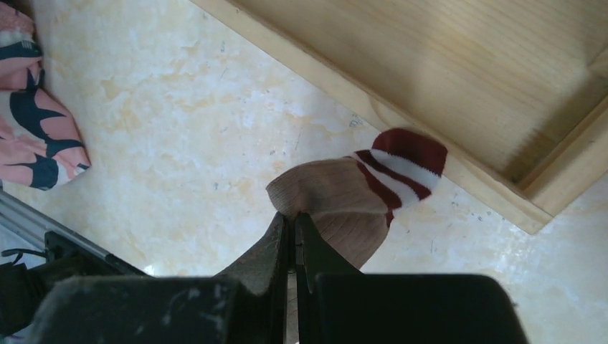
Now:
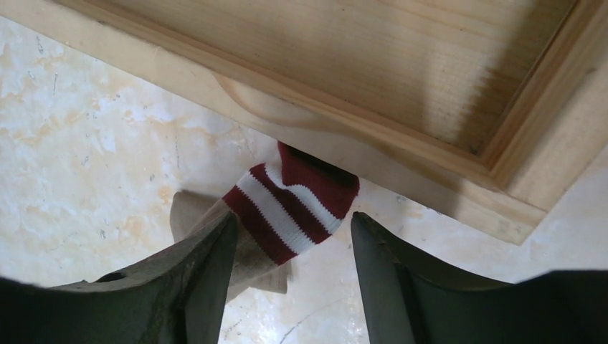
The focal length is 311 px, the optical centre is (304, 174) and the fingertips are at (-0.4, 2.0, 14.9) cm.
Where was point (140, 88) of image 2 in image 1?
[287, 89]
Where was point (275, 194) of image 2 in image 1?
[378, 167]
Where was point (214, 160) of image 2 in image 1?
[324, 150]
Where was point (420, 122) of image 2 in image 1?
[482, 154]
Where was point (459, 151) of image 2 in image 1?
[505, 178]
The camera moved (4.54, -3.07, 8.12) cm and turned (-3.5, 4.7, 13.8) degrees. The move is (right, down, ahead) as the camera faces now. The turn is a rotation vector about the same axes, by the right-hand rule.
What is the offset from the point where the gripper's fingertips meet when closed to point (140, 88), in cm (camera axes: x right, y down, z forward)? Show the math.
Match in image 1: (287, 89)
Lens distortion: small
With the camera's turn undone = (287, 89) rotated by (3.5, -4.7, -13.8) degrees = (238, 77)
Disparity in x = 238 - 140 = 98 px
Pixels from centre = 238 - 304 = -66 px
Depth = (focal length * move right - pixels from centre * move ahead) / disparity = (311 * 4.54 - (-66) * 8.12) / 98 = (1411.94 - (-535.92)) / 98 = 1947.86 / 98 = 19.9 cm
Right of the camera = (x - centre x) * depth / focal length = (140 - 304) * 19.9 / 311 = -10.5 cm
Down from the camera = (y - centre y) * depth / focal length = (88 - 174) * 19.9 / 311 = -5.5 cm
Offset = (right, down, depth) - fingertips = (-10.5, -5.5, 19.9) - (-0.4, 2.0, 14.9) = (-10.1, -7.5, 5.0) cm
Between the fingers? no
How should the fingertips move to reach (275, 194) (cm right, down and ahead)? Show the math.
Match in image 1: (378, 167)
Lens distortion: small
With the camera's turn undone = (378, 167) rotated by (3.5, -4.7, -13.8) degrees = (346, 134)
Disparity in x = 346 - 275 = 71 px
Pixels from centre = 346 - 304 = 42 px
Depth = (focal length * move right - pixels from centre * move ahead) / disparity = (311 * 4.54 - 42 * 8.12) / 71 = (1411.94 - 341.04) / 71 = 1070.9 / 71 = 15.1 cm
Right of the camera = (x - centre x) * depth / focal length = (275 - 304) * 15.1 / 311 = -1.4 cm
Down from the camera = (y - centre y) * depth / focal length = (194 - 174) * 15.1 / 311 = 1.0 cm
Offset = (right, down, depth) - fingertips = (-1.4, 1.0, 15.1) - (-0.4, 2.0, 14.9) = (-1.0, -1.0, 0.2) cm
Between the fingers? maybe
